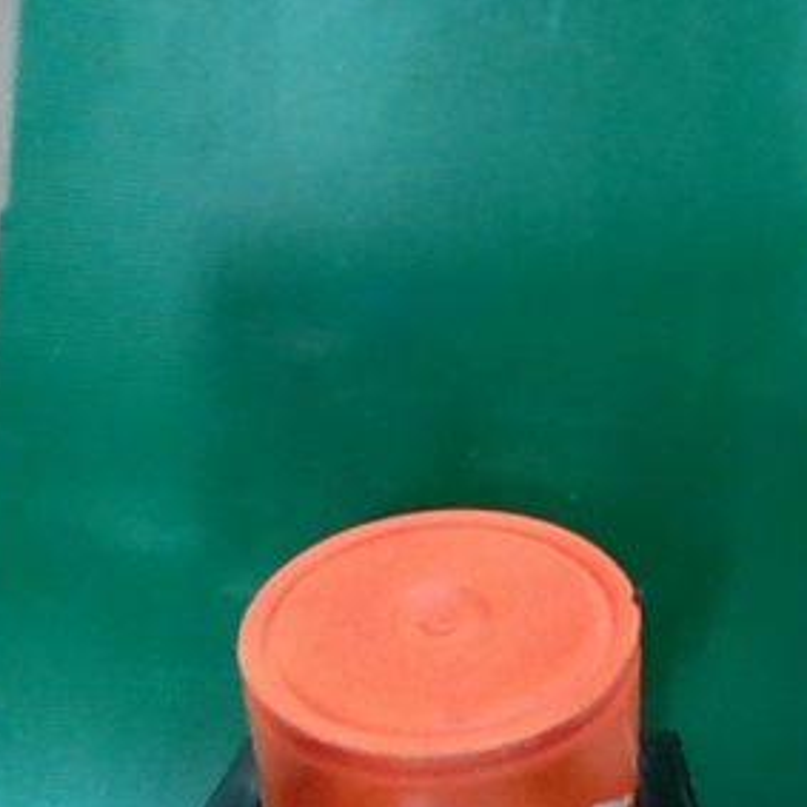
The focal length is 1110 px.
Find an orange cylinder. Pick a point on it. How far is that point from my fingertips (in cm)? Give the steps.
Where the fingertips would meet: at (464, 791), depth ≈ 16.4 cm
Orange cylinder: at (440, 662), depth ≈ 11.8 cm
Ahead = object depth − fingertip depth = 11.8 − 16.4 = -4.6 cm
Right of the fingertips ≈ 0.0 cm
Down from the fingertips ≈ -3.1 cm
Distance = √(ahead² + right² + down²) = √((-4.6)² + 0.0² + (-3.1)²) = 5.5 cm
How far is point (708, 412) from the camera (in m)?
0.17
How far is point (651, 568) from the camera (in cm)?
17.5
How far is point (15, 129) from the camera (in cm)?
16.1
